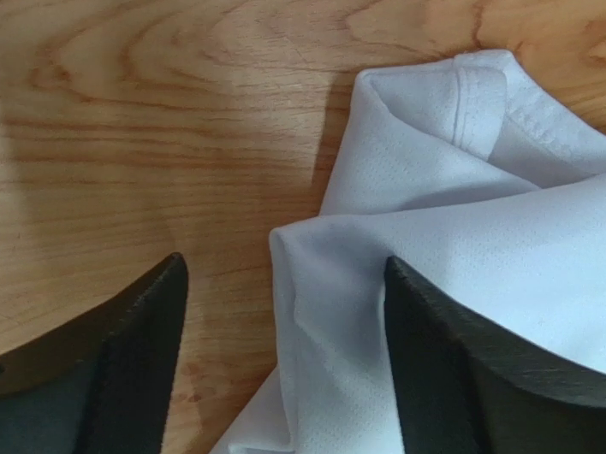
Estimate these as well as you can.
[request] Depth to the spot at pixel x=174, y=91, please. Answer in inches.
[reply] Roughly 5.3 in.
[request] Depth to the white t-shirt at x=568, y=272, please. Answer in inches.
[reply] Roughly 6.3 in.
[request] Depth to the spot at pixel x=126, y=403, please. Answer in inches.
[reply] Roughly 3.8 in.
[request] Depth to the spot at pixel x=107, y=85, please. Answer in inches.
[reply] Roughly 5.1 in.
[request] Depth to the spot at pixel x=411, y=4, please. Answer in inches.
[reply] Roughly 5.8 in.
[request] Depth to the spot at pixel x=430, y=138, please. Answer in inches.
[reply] Roughly 5.7 in.
